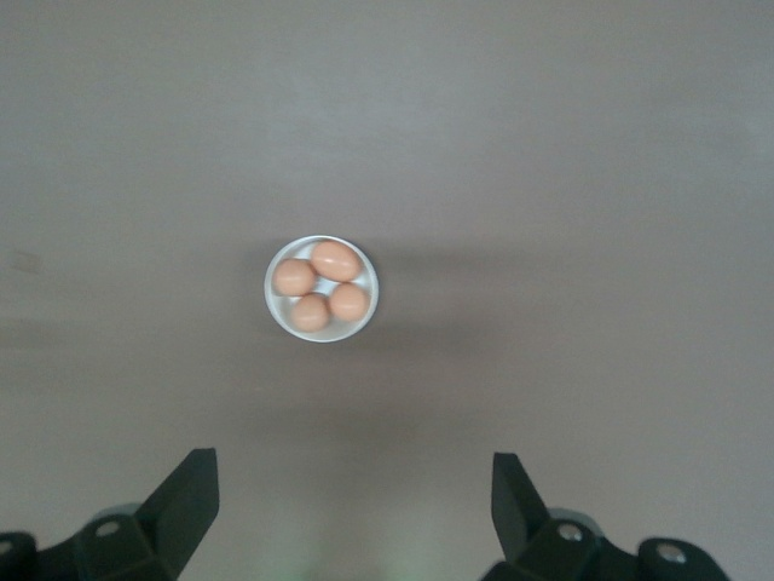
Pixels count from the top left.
The side offset from the fingertips to the bowl at (277, 306) works out to 11 centimeters left.
Along the tool axis, the bowl at (277, 306) sits beyond the tool tip by 36 centimeters.
